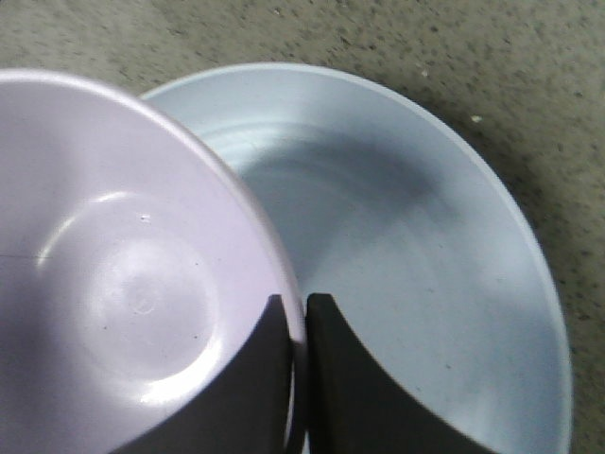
> what depth is the spot at pixel (150,183) at
Use centimetres. Reply in plain English.
Looks like 14.0 centimeters.
> What depth does the camera see the spot at pixel (311,179) at? Use centimetres. Reply in plain English.
Its depth is about 17.9 centimeters.
> Need the closer of the spot at pixel (402,19) and the spot at pixel (552,220) to the camera. Reply in plain English.
Closer: the spot at pixel (552,220)
> Guess how far the spot at pixel (539,263) is from the lens. Use centimetres. Reply in plain English.
Roughly 13.9 centimeters.
> What is the Euclidean distance between the spot at pixel (402,19) and the spot at pixel (552,220)? Use centimetres. Reply in plain English.
roughly 10.7 centimeters
